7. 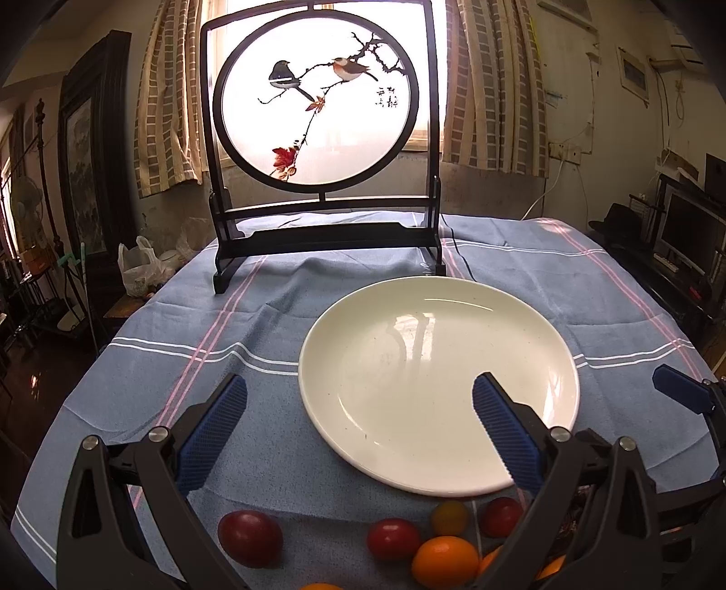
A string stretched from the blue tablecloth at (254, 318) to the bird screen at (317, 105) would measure thirty centimetres.
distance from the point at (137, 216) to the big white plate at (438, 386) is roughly one hundred sixty-two centimetres
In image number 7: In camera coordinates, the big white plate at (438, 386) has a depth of twenty-three centimetres.
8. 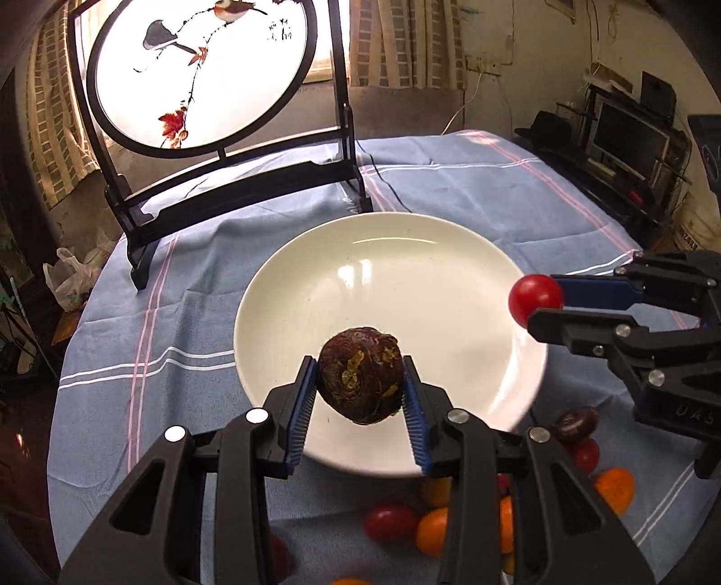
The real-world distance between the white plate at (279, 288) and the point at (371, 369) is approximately seventeen centimetres.
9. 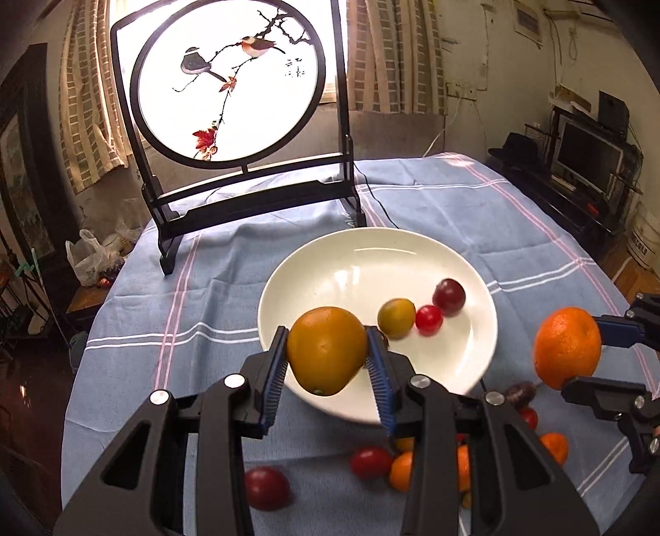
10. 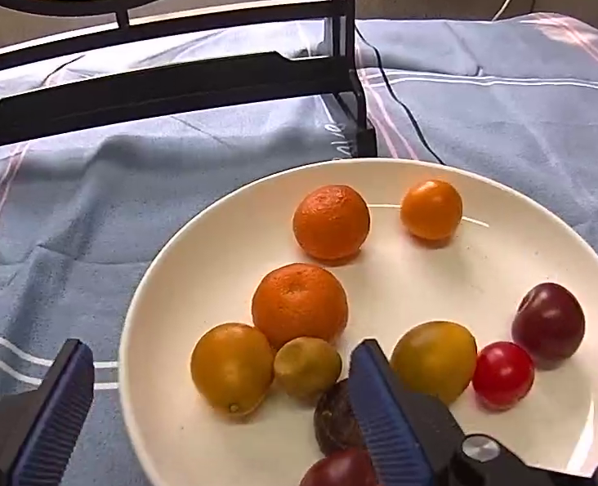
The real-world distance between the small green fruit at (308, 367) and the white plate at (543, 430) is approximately twelve centimetres.
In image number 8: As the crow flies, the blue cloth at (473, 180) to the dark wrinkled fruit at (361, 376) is forty-four centimetres.
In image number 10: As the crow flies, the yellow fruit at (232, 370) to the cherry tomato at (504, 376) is twelve centimetres.
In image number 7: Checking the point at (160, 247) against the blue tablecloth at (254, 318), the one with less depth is the blue tablecloth at (254, 318).
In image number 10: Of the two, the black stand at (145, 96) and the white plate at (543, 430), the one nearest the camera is the white plate.
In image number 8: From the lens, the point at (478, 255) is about twenty-six centimetres away.
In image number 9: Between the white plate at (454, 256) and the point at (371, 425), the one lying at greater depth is the white plate at (454, 256).
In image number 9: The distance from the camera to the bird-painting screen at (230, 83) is twenty-seven centimetres.
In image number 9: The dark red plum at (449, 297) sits twenty-four centimetres from the camera.
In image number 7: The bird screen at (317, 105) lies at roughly thirty-two centimetres from the camera.
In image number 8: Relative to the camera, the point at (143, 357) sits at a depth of twenty-two centimetres.
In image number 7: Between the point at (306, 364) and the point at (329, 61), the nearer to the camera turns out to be the point at (306, 364).
